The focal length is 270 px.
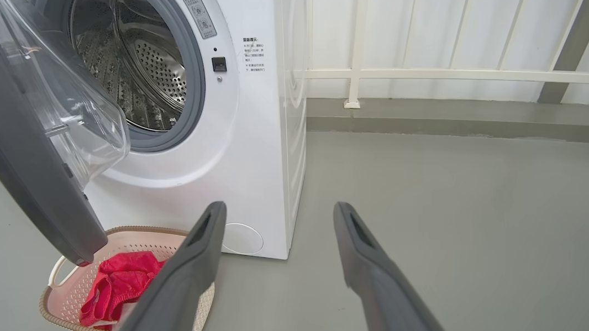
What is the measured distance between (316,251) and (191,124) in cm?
40.4

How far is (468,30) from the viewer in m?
1.09

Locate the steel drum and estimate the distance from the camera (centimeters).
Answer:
(138, 66), 71.0 centimeters

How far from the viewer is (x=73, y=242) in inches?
9.78

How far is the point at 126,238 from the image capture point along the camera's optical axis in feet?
1.80

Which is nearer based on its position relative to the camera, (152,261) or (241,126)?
(241,126)

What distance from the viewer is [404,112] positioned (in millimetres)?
1183

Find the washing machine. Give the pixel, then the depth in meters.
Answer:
[248,148], 0.459 meters

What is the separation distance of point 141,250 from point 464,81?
53.91 inches

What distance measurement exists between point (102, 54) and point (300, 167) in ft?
1.90

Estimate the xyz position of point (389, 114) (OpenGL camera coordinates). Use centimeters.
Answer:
(39.0, 21.4, -117.4)

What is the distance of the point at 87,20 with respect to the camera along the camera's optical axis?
0.53 metres

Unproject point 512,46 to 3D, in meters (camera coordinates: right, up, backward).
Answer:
(0.838, 0.460, -1.094)

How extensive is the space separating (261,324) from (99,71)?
673 millimetres

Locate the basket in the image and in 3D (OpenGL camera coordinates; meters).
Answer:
(67, 288), at (-0.423, -0.230, -0.463)

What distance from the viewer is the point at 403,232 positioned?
0.70 meters

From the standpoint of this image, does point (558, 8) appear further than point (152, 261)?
Yes

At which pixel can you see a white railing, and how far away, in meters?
(442, 74), 1.158 meters

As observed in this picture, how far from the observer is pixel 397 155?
3.338ft

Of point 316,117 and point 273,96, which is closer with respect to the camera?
point 273,96

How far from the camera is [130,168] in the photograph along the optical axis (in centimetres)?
54.1

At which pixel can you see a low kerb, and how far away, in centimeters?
(442, 116), 113.7 centimeters
